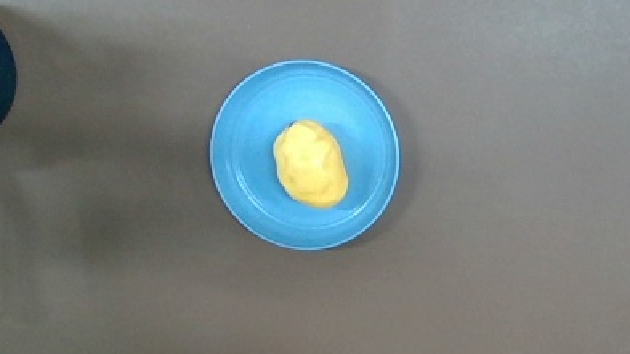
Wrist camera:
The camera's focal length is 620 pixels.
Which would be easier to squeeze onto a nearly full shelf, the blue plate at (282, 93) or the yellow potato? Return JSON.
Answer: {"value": "the yellow potato"}
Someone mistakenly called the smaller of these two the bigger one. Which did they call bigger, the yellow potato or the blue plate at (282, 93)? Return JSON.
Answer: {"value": "the yellow potato"}
